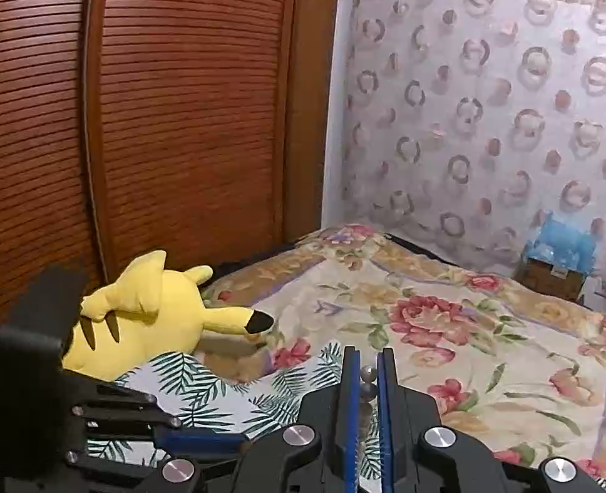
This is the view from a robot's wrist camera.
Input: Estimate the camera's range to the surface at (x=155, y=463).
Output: 36.7 centimetres
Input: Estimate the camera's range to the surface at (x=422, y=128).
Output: 198.9 centimetres
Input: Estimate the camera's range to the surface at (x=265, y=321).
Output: 90.0 centimetres
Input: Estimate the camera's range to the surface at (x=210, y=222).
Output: 125.9 centimetres
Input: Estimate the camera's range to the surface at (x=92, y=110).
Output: 83.7 centimetres
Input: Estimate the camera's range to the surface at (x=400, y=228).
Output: 227.1 centimetres
